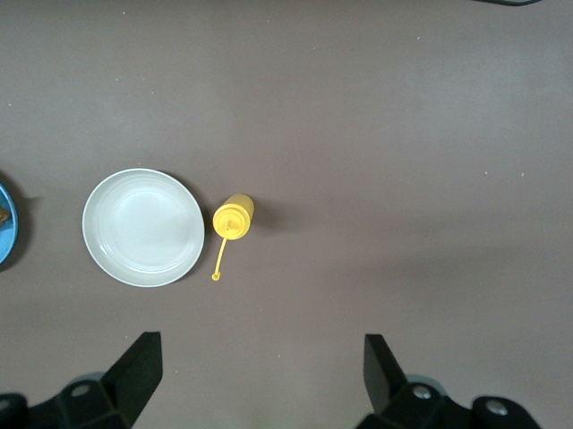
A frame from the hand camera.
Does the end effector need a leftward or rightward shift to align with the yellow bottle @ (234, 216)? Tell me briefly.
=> left
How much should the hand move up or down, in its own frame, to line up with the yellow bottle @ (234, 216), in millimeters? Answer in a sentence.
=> You need 27 millimetres up.
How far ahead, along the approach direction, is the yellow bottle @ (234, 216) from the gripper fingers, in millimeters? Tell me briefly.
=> Still 278 millimetres.
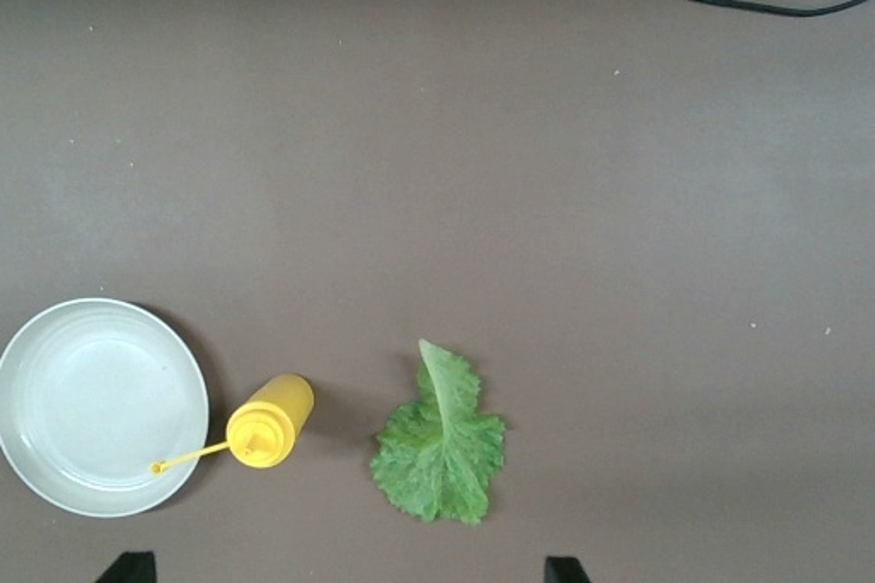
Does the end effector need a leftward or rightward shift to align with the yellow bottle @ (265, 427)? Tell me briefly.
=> left
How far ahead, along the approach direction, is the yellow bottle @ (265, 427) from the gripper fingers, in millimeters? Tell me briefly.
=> Still 281 millimetres.
